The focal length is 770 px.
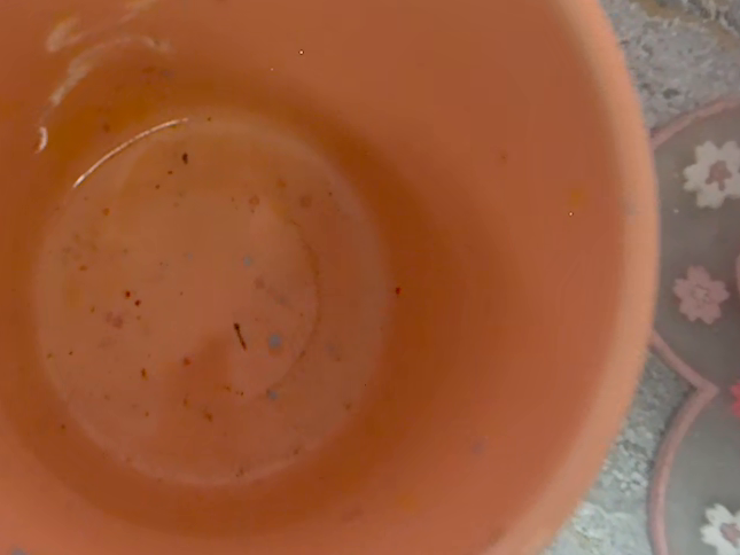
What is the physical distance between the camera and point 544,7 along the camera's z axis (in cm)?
8.4

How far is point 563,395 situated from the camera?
84mm

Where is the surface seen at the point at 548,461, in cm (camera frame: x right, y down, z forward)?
(1.6, 1.6, 7.9)

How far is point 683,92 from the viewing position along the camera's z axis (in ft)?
0.648

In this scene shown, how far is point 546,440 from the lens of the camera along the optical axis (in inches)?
3.25

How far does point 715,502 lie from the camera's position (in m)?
0.196

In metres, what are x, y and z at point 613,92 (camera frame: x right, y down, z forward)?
(0.023, -0.018, 0.083)

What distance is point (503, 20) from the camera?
0.295ft

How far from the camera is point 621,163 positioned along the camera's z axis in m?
0.083

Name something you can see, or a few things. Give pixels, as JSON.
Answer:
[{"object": "peach-orange cup", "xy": [208, 223]}]

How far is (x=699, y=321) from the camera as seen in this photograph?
196mm
